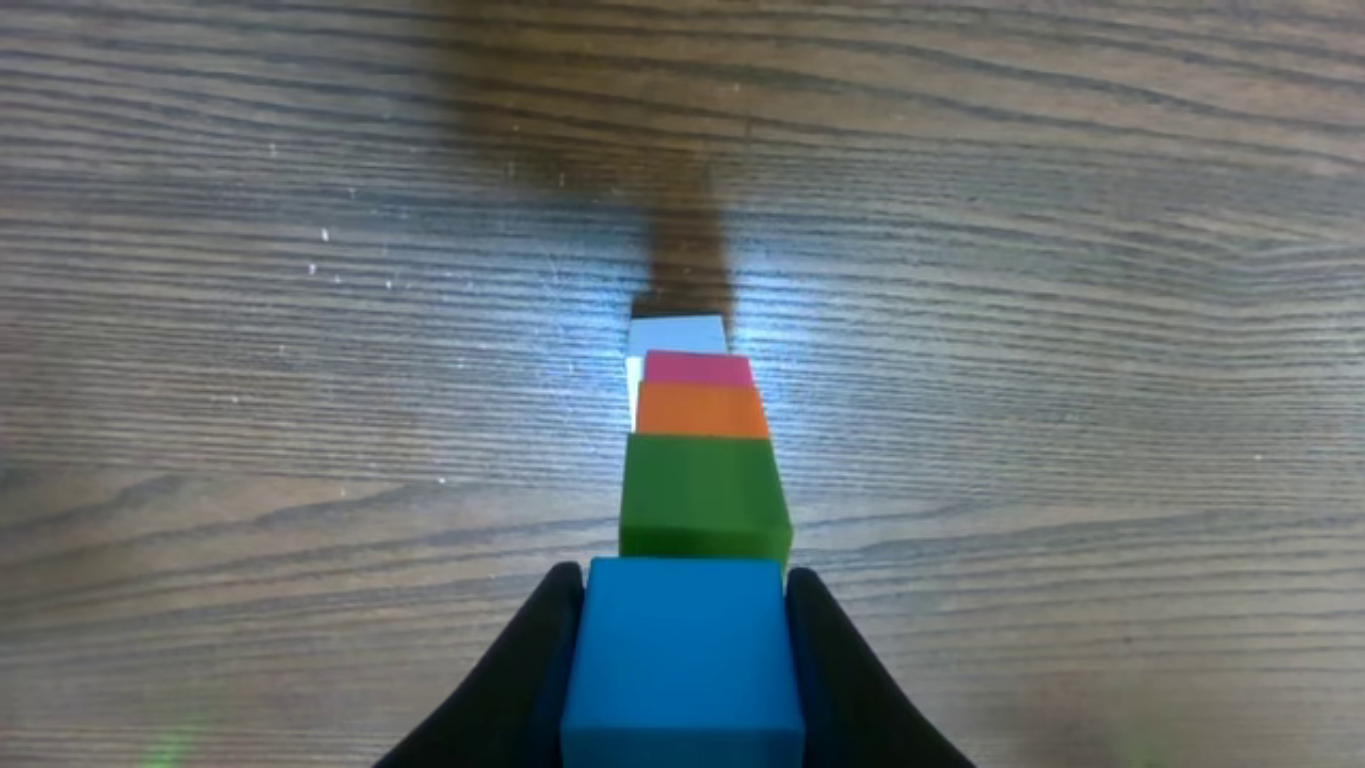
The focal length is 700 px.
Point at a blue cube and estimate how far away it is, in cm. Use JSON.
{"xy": [685, 700], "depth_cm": 7.6}
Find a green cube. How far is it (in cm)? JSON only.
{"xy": [704, 504], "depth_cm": 10.9}
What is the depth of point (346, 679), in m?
0.259
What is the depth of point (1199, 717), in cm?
28.1
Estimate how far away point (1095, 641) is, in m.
0.259
